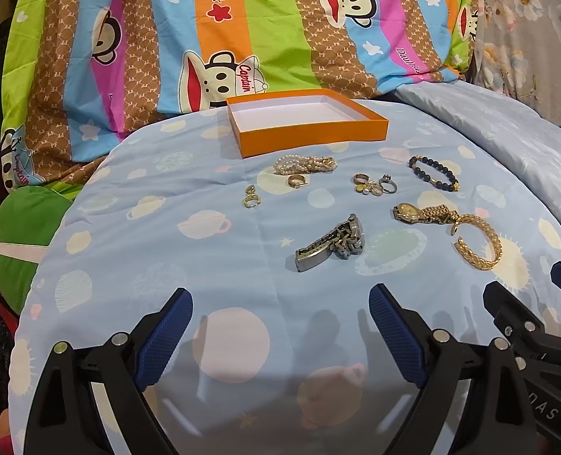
Depth difference? pixel (x=76, y=164) vs. pixel (x=433, y=247). Seen from the camera, pixel (x=76, y=164) lies further off than pixel (x=433, y=247) by about 24.8 cm.
what's the gap in depth from pixel (x=245, y=128) to pixel (x=292, y=24) The depth of pixel (x=292, y=24) exceeds that of pixel (x=245, y=128) by 11.7 cm.
What is the distance between the camera and pixel (x=407, y=279)? The z-distance from the camera to pixel (x=407, y=279) is 14.7 cm.
Guess how far pixel (x=204, y=360) is from the lens. In this image, the depth of pixel (x=204, y=360) is roughly 11.8 cm.
Estimate, in the real 3D scene, the distance from pixel (x=204, y=360) to pixel (x=76, y=164). As the crow flies, pixel (x=204, y=360) to pixel (x=76, y=164) is 58.8 cm.
Find out if pixel (x=400, y=134) is farther than 80 cm from the camera
Yes or no? no
Pixel (x=292, y=24) and pixel (x=407, y=279): distance? The estimated distance from pixel (x=407, y=279) to pixel (x=292, y=24) is 65.0 cm.
